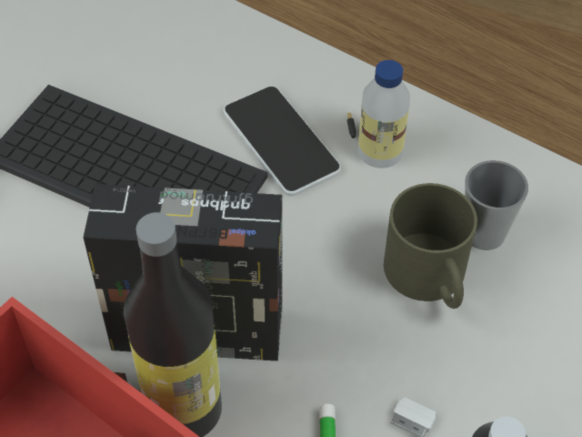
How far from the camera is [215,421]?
1071 millimetres

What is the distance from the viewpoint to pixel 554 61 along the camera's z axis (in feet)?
7.834

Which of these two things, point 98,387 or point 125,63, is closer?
point 98,387

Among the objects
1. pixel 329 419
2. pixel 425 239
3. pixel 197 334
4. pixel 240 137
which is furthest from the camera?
pixel 240 137

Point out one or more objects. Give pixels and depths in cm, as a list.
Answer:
- keyboard (111, 152): 126.3 cm

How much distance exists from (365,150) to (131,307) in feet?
1.426

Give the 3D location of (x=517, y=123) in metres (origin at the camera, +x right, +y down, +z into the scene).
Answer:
(0.472, -0.198, 2.280)

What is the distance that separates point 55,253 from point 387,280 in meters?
0.364

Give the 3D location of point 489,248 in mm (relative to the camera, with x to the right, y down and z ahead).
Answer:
(218, 32, 1201)

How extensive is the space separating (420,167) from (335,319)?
0.755 feet

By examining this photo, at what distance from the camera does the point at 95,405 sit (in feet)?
3.474

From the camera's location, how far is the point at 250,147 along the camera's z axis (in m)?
1.283

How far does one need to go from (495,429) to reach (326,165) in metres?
0.423

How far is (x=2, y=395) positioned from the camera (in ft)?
3.566

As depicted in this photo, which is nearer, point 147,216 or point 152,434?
point 147,216

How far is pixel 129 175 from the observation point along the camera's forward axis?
124.3 centimetres

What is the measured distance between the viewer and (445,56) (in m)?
2.394

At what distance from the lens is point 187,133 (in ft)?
4.278
